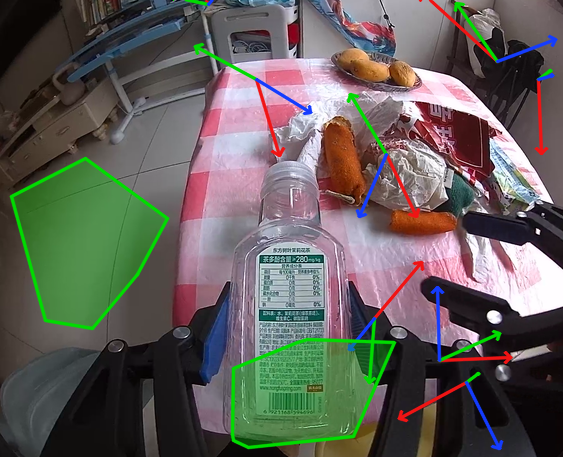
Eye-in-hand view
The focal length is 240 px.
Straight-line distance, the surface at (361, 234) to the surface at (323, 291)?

0.09 m

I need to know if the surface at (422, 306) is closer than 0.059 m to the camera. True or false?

False

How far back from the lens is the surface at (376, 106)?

0.19 m

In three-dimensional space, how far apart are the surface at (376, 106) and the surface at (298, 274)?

0.19 m

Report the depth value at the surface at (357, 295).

0.10 m

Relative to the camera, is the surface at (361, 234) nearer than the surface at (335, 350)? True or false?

False

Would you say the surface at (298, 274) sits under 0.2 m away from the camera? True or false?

True

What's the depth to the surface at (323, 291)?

0.10 m

